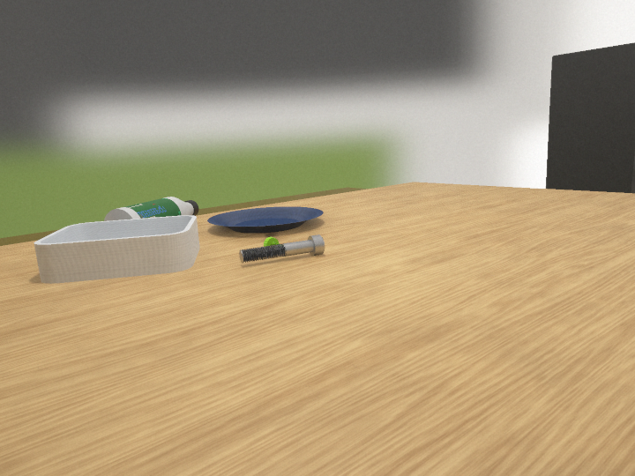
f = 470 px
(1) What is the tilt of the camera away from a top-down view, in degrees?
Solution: roughly 78 deg
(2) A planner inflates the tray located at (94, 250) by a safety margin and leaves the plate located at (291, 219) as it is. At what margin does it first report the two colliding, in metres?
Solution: roughly 0.058 meters
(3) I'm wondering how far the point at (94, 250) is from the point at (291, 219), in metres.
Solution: roughly 0.360 meters
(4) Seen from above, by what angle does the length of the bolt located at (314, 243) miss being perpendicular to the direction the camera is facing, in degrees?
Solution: roughly 24 deg
